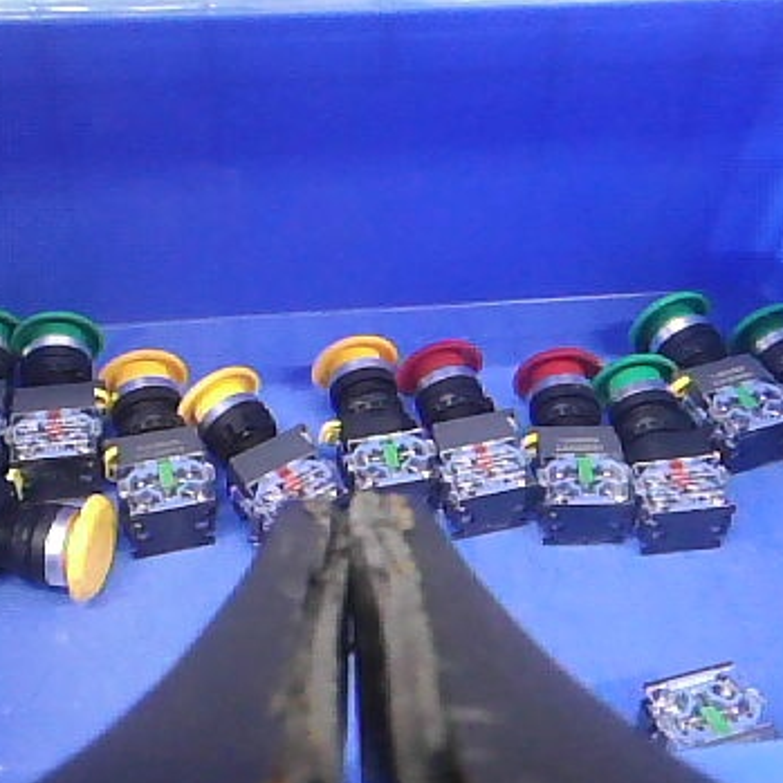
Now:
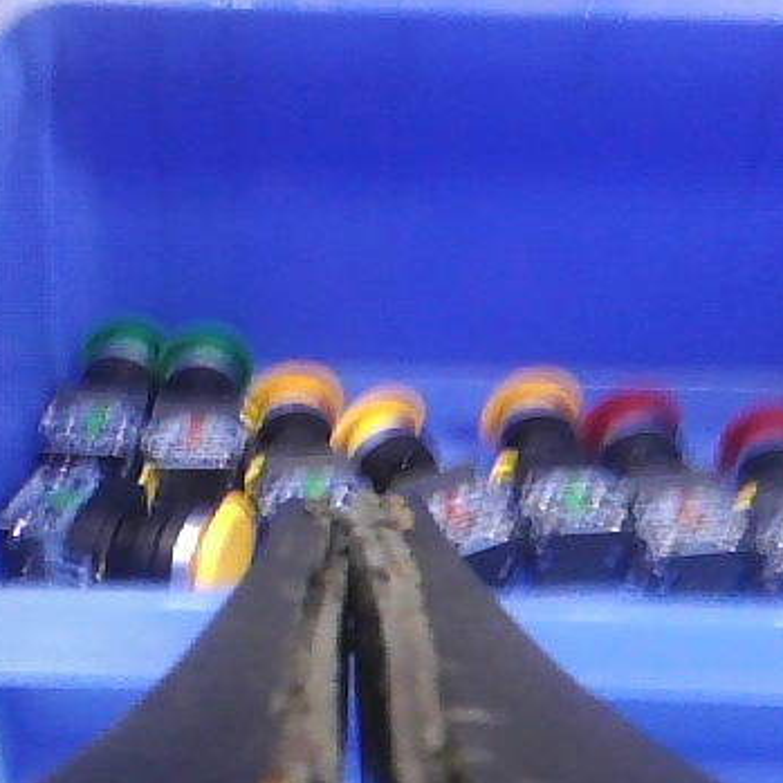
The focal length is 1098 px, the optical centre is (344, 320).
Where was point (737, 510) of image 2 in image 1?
[524, 447]
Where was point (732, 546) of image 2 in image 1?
[519, 481]
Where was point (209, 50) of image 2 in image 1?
[28, 58]
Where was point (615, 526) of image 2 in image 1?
[426, 471]
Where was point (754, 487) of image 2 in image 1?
[536, 434]
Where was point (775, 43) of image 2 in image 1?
[555, 27]
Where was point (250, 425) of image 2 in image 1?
[105, 400]
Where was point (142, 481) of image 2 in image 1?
[10, 476]
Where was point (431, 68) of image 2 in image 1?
[244, 63]
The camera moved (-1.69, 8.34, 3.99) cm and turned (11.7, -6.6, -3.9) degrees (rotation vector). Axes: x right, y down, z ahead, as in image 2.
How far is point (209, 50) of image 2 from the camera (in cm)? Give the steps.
Same point in image 1: (28, 58)
Lens distortion: small
With the camera's turn undone = (28, 58) rotated by (-11.7, 6.6, 3.9) degrees = (178, 275)
Shift in y = 275 − 50 = 225 px
Pixels from centre = 275 − 320 = -45 px
Depth = (focal length × move down − pixels from centre × move ahead) ÷ shift = (1098 × 8.34 − (-45) × 3.99) ÷ 225 = (9157.32 − (-179.55)) ÷ 225 = 9336.87 ÷ 225 = 41.5 cm
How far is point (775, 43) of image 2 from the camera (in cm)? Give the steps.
Same point in image 1: (555, 27)
Lens distortion: small
With the camera's turn undone = (555, 27) rotated by (-11.7, 6.6, 3.9) degrees = (693, 272)
Shift in y = 272 − 43 = 229 px
Pixels from centre = 272 − 320 = -48 px
Depth = (focal length × move down − pixels from centre × move ahead) ÷ shift = (1098 × 8.34 − (-48) × 3.99) ÷ 229 = (9157.32 − (-191.52)) ÷ 229 = 9348.84 ÷ 229 = 40.8 cm
